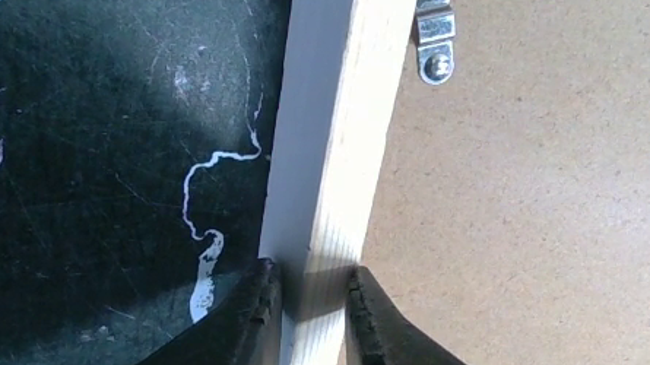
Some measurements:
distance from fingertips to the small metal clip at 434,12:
65mm.
